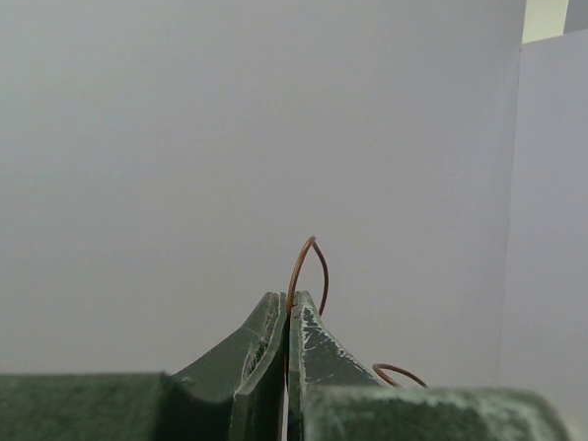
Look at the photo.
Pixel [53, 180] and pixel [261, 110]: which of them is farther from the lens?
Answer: pixel [261, 110]
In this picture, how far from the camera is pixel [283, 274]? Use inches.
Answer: approx. 25.7 inches
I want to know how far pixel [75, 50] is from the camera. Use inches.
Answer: approx. 19.8 inches
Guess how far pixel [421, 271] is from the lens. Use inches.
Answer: approx. 30.0 inches
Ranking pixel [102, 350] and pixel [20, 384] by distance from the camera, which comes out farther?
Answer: pixel [102, 350]
